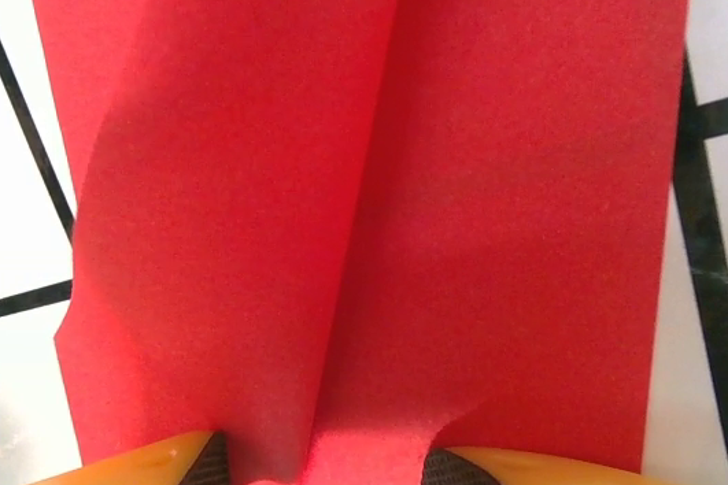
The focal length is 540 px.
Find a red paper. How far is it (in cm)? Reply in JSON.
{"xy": [496, 62], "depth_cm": 6.2}
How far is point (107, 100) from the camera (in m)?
0.08
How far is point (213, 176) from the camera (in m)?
0.08
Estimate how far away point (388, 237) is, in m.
0.07
